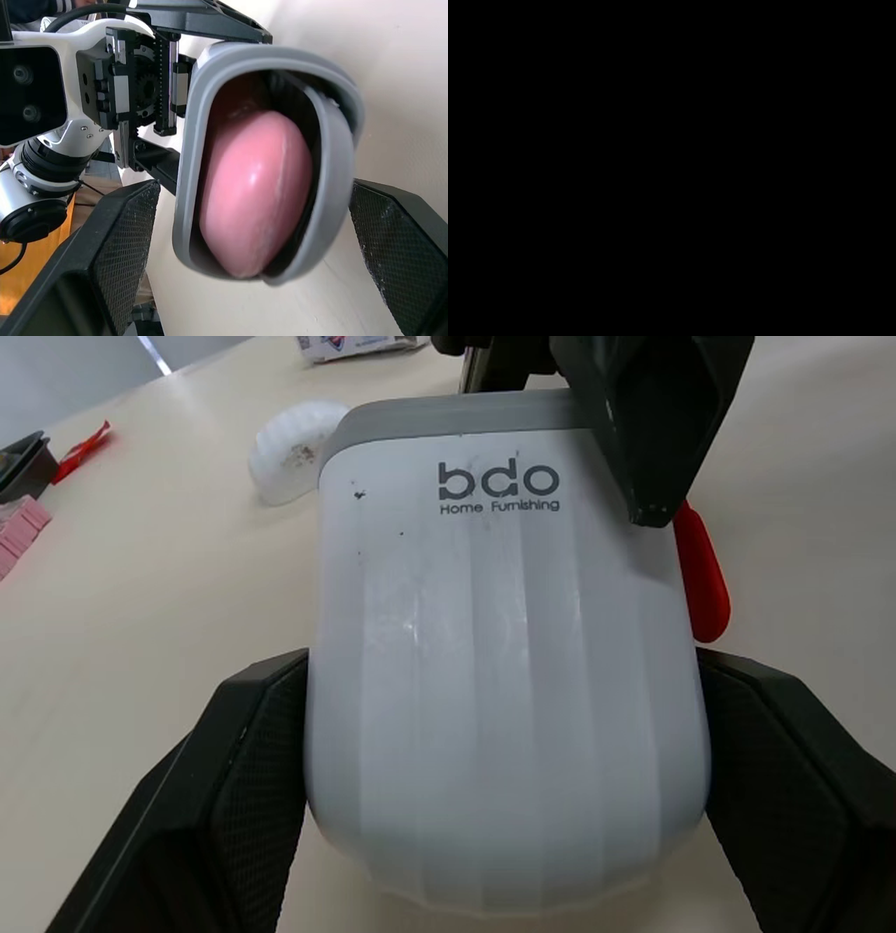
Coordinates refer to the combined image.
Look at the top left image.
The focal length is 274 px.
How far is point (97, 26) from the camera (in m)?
0.148
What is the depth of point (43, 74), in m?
0.131
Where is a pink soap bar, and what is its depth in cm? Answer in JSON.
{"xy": [259, 175], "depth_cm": 5.7}
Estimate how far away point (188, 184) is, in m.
0.069
